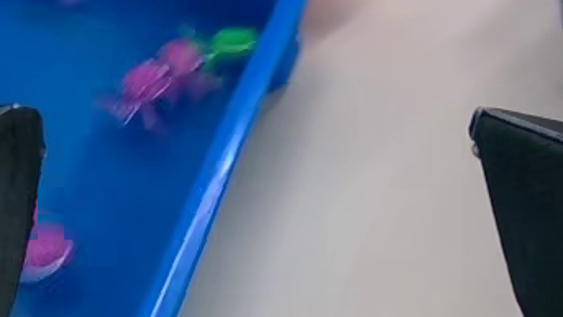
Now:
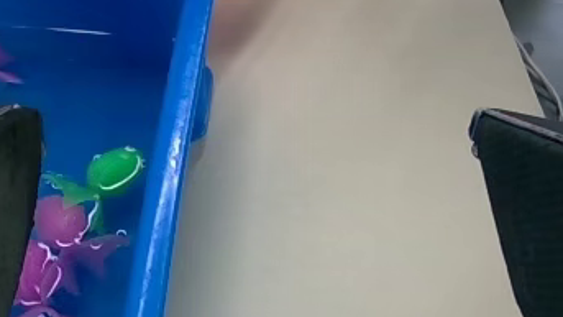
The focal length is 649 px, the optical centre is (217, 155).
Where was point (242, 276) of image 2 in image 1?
[290, 200]
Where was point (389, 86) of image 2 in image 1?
[451, 90]
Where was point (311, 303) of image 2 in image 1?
[343, 234]
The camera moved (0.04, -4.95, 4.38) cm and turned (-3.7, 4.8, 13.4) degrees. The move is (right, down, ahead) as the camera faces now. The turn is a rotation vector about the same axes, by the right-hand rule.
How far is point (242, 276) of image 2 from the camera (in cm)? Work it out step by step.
Same point in image 1: (290, 200)
Lens distortion: small
Without the rotation = (290, 200) rotated by (3.7, -4.8, -13.4) degrees = (239, 147)
Parallax in y = 147 - 276 = -129 px
Pixels from centre = 147 - 155 = -8 px
Depth = (focal length * move down - pixels from centre * move ahead) / parallax = (649 * (-4.95) - (-8) * 4.38) / (-129) = (-3212.55 - (-35.04)) / (-129) = -3177.51 / (-129) = 24.6 cm
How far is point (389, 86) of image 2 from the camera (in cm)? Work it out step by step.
Same point in image 1: (451, 90)
Lens distortion: small
Without the rotation = (451, 90) rotated by (3.7, -4.8, -13.4) degrees = (368, 4)
Parallax in y = 4 - 86 = -82 px
Pixels from centre = 4 - 155 = -151 px
Depth = (focal length * move down - pixels from centre * move ahead) / parallax = (649 * (-4.95) - (-151) * 4.38) / (-82) = (-3212.55 - (-661.38)) / (-82) = -2551.17 / (-82) = 31.1 cm
